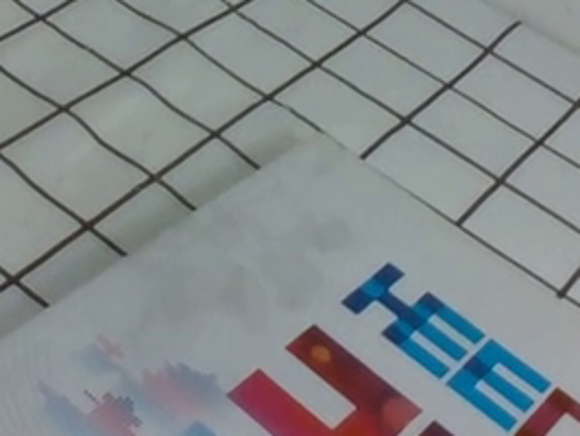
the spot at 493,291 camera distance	20 inches
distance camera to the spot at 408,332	19 inches
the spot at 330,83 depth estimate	23 inches
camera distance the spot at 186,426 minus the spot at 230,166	-4 inches
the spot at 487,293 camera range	20 inches
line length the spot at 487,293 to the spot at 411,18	7 inches
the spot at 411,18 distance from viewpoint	25 inches
